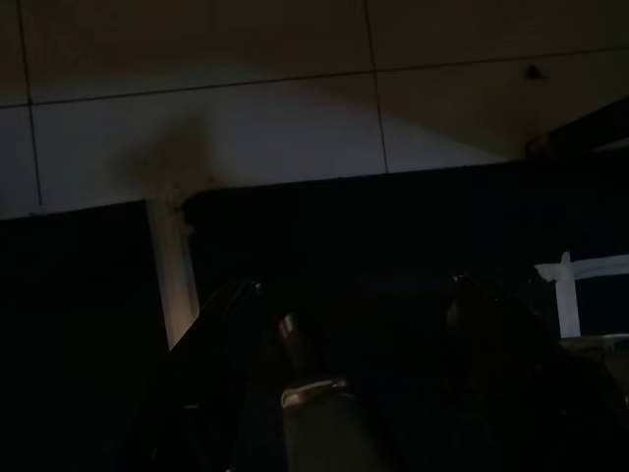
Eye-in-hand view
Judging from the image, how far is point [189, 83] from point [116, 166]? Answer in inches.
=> 7.1 inches
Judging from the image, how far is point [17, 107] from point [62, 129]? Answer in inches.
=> 3.1 inches
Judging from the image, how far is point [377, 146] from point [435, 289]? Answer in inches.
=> 10.1 inches
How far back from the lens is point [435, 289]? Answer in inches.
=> 25.6 inches
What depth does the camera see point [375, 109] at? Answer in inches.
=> 26.5 inches
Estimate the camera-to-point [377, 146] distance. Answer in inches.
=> 26.2 inches
